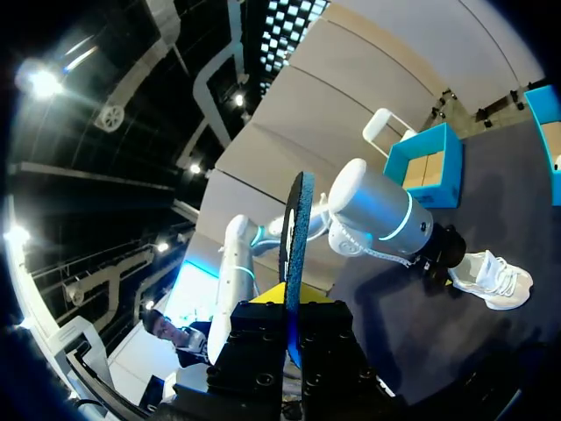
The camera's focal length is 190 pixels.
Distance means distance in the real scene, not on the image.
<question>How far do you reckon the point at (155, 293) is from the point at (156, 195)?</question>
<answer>Around 3.21 m.</answer>
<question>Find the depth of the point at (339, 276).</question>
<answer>1.01 m or so.</answer>
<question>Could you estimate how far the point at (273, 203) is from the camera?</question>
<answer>The depth is 1.70 m.</answer>
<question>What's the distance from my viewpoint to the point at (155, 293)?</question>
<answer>About 4.45 m.</answer>
